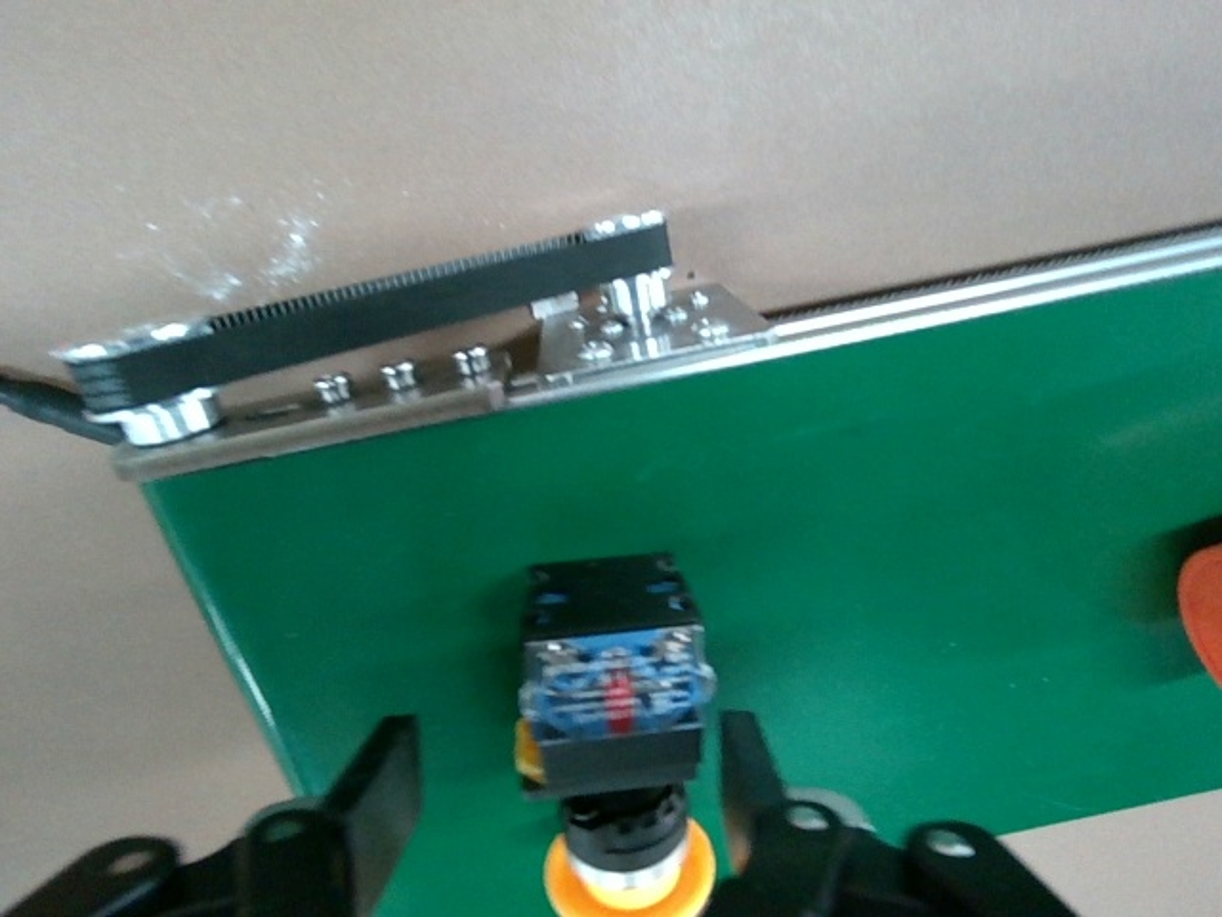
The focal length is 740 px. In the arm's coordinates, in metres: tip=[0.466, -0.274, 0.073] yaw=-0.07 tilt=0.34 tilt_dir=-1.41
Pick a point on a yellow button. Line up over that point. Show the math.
Yellow button: pixel (611, 717)
Spot straight below the gripper: (570, 746)
Error right in the picture ≈ 0.008 m
Error up in the picture ≈ 0.025 m
Picture right, in the arm's axes = (cos(yaw), sin(yaw)) = (cos(-0.07), sin(-0.07)) = (0.998, -0.070)
Picture up, in the arm's axes = (-sin(yaw), cos(yaw)) = (0.070, 0.998)
Move = error right × picture right + error up × picture up = 0.008 × (0.998, -0.070) + 0.025 × (0.070, 0.998) = (0.010, 0.024) m
Goal = tip + move = (0.466, -0.274) + (0.010, 0.024) = (0.476, -0.250) m
Distance to move = √(0.010² + 0.024²) = 0.026 m
Lined up to begin with (within 0.02 m)? 0.026 ≥ 0.02, so no
